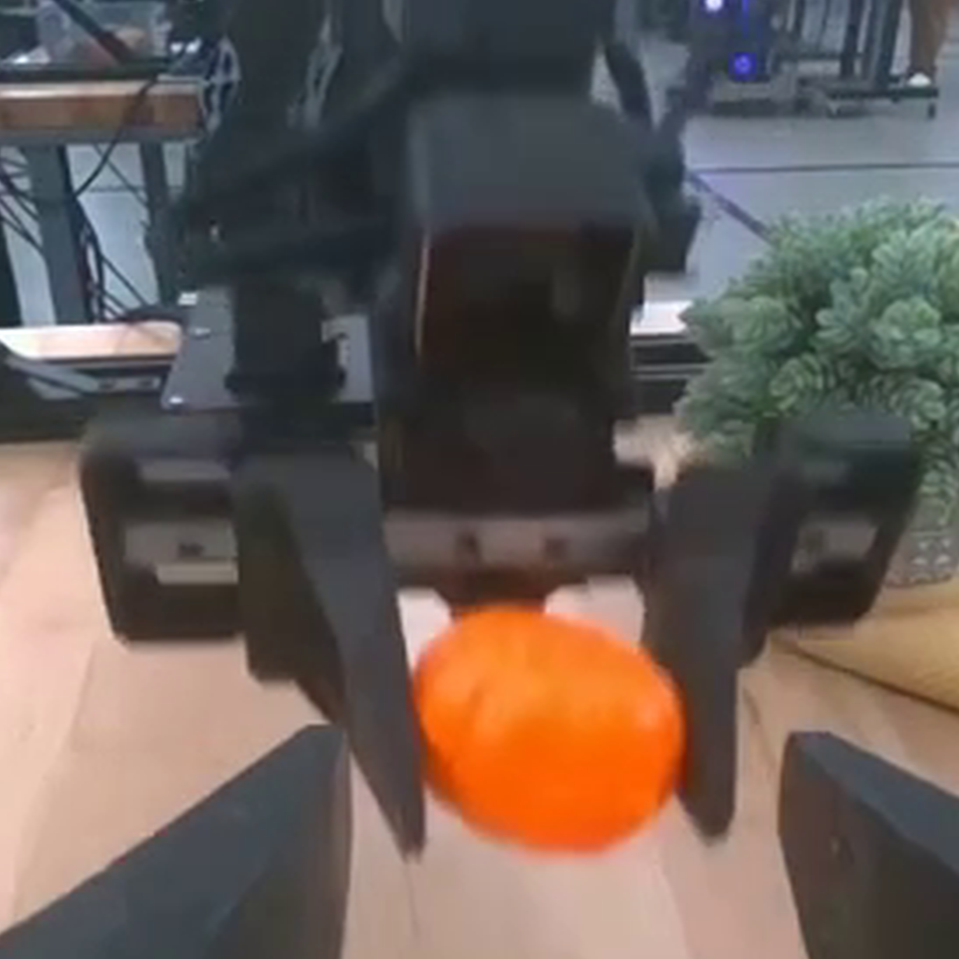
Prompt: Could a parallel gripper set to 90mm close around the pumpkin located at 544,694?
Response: yep

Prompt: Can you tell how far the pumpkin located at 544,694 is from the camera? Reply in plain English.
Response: 200mm or so.

